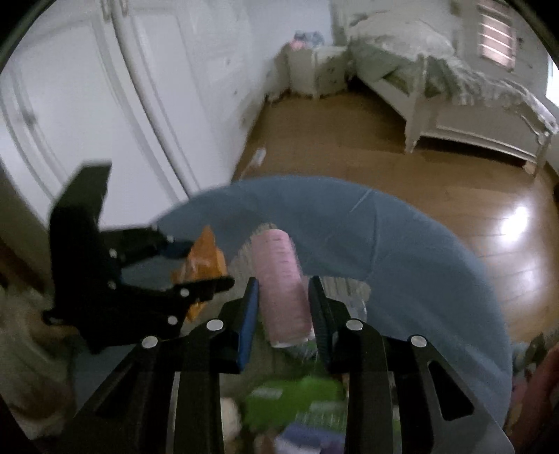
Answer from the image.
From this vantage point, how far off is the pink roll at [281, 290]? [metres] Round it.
It's 0.12 m away.
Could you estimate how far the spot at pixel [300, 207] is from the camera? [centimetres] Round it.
Around 26 cm.
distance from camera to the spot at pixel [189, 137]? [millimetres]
I'd estimate 744 mm.
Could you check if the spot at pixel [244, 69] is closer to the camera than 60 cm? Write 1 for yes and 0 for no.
0
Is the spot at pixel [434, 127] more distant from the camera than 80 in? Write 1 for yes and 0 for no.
0
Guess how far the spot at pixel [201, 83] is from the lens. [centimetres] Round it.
Estimated at 77 cm.
